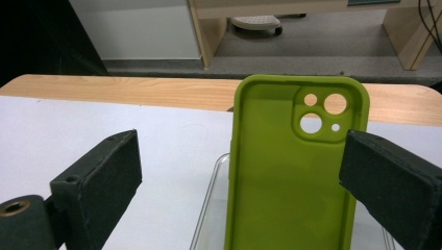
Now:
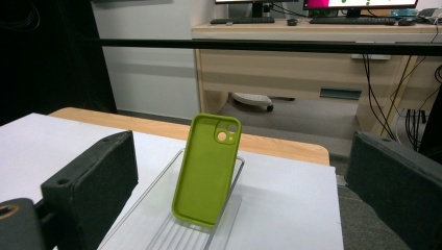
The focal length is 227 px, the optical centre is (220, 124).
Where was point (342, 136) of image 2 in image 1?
[369, 54]
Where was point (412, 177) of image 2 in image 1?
on the gripper
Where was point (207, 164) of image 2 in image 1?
[286, 188]
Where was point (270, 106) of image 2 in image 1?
[278, 28]
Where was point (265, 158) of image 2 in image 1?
hidden
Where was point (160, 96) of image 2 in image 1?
[147, 36]
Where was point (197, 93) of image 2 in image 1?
[191, 25]
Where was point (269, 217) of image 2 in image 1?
out of view
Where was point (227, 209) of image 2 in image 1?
out of view
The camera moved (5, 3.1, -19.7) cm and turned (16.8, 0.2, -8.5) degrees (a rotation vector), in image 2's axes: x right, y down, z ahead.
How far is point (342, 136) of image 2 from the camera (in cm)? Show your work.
Same point in image 1: (369, 54)
Lens distortion: small
Corrected for the turn = (369, 54) rotated by (-16.8, -0.2, 8.5) degrees = (367, 144)
Disparity in x = 367 - 342 = 25 px
Pixels from centre = 367 - 220 = 147 px
Depth = (focal length * move right - pixels from centre * move ahead) / disparity = (227 * 5 - 147 * (-19.7)) / 25 = (1135 - (-2895.9)) / 25 = 4030.9 / 25 = 161.2 cm
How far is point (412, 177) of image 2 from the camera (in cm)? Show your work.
Same point in image 1: it moves with the camera, so can't triangulate
Depth ≈ 6.6 cm
